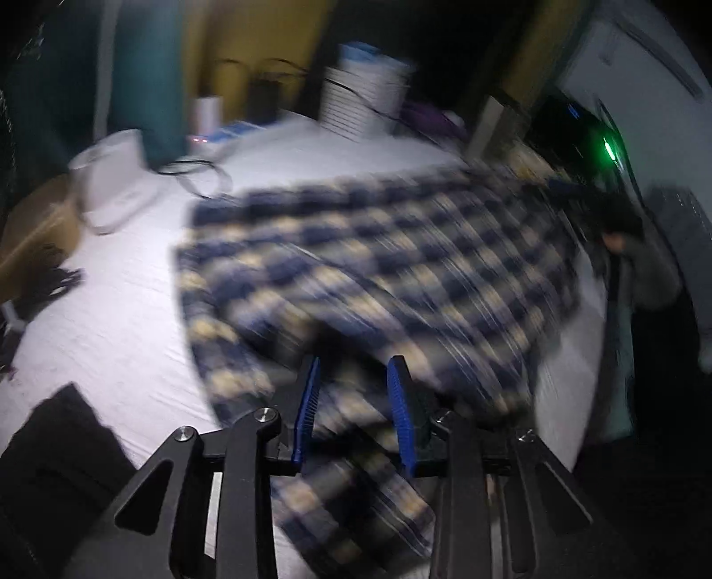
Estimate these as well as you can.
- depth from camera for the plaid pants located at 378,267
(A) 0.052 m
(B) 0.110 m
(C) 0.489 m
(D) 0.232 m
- D
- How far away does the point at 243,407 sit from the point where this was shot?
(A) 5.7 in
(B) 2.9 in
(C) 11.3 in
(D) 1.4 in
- A
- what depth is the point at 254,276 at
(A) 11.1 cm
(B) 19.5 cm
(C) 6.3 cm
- B
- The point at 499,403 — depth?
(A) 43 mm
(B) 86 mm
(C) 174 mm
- C
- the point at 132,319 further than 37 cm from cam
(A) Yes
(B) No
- B
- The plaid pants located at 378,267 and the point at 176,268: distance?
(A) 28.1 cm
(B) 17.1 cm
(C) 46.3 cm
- B
